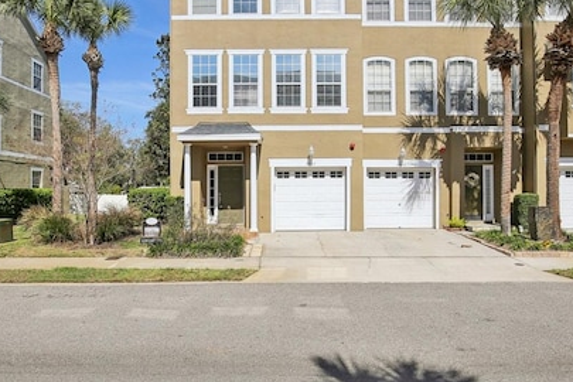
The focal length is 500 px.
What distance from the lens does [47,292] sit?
9003 millimetres

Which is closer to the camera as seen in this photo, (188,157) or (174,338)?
(174,338)

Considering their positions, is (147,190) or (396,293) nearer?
(396,293)

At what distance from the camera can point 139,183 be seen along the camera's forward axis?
4407 centimetres

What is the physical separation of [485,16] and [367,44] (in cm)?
486

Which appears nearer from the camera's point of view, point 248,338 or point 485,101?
point 248,338

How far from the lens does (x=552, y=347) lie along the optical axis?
19.6ft

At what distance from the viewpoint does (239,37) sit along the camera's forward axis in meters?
18.2

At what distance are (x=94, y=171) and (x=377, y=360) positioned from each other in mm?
11155

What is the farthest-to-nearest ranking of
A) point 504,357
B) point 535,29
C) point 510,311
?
point 535,29 → point 510,311 → point 504,357

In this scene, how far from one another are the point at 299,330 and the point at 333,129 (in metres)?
12.3

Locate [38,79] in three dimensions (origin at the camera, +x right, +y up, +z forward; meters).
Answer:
(-15.11, 6.78, 30.23)

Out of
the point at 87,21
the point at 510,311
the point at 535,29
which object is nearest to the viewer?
the point at 510,311

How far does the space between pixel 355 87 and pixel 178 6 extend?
7051 mm

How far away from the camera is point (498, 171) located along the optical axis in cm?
1974

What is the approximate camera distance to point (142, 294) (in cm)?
878

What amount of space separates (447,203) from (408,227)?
1.73m

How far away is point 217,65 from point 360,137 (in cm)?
582

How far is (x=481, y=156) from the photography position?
65.4ft

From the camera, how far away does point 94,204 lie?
46.7 feet

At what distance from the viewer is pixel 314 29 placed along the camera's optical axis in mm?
18210

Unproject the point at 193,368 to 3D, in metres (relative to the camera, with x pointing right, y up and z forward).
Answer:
(-0.97, -1.84, 5.21)

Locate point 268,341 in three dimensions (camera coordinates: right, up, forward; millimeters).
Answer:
(-227, -1840, 6146)
